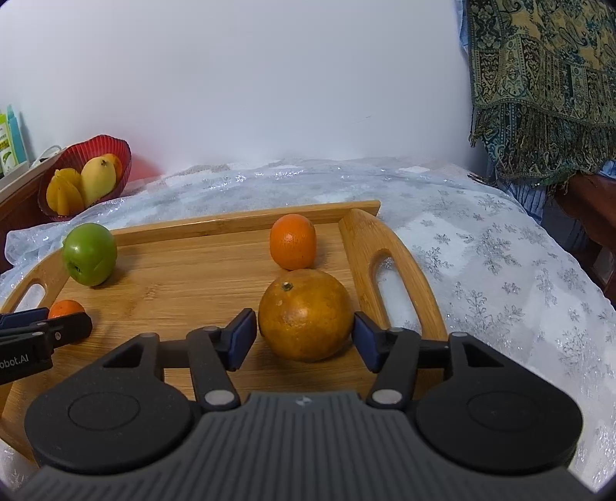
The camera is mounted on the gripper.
Q1. Depth check: which is nearer the camera, the spot at [492, 244] or the spot at [260, 9]?
A1. I'd say the spot at [492, 244].

Q2. Compute the depth of the spot at [215, 174] in camera coordinates.
A2. The depth is 50.2 cm.

Q3. Which lies at a shorter distance from the camera: the spot at [346, 82] or the spot at [64, 171]?
A3. The spot at [64, 171] is closest.

Q4. What's the camera's distance to the spot at [136, 237]?
A4. 27.1 cm.

Q5. Guess how far the spot at [116, 333] is from the lens.
A5. The camera is 17.9 cm from the spot at [116, 333].

Q6. Measure the spot at [136, 237] to the spot at [215, 174], straight line.
A6. About 26.2 cm, straight-line.

